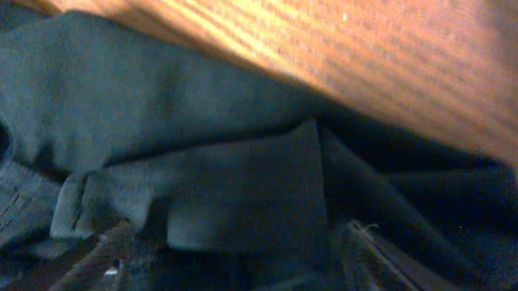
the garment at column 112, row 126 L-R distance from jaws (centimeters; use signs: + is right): -5.6
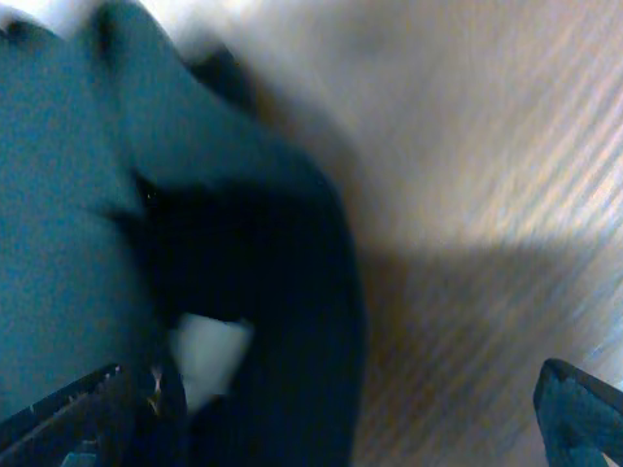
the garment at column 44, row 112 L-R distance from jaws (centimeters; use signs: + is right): -8.1
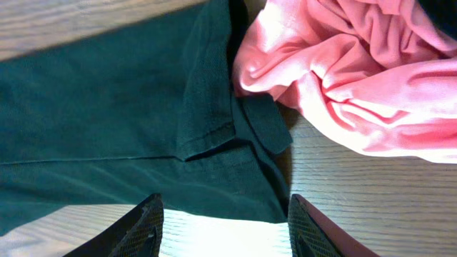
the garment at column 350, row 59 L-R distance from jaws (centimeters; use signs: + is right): 7.0
